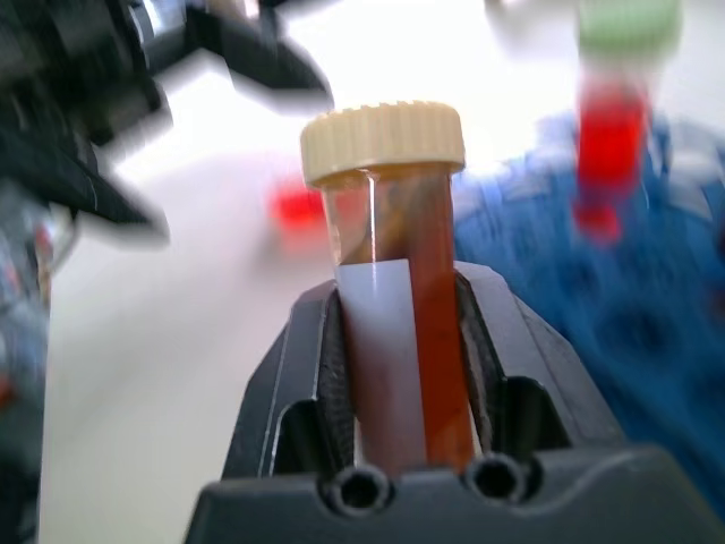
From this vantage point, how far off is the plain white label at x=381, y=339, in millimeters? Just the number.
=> 82
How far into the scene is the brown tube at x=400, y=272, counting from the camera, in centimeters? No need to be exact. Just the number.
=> 8
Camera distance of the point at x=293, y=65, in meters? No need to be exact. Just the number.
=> 0.17
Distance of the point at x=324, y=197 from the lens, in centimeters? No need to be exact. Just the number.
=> 9
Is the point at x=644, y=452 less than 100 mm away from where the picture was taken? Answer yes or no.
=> Yes
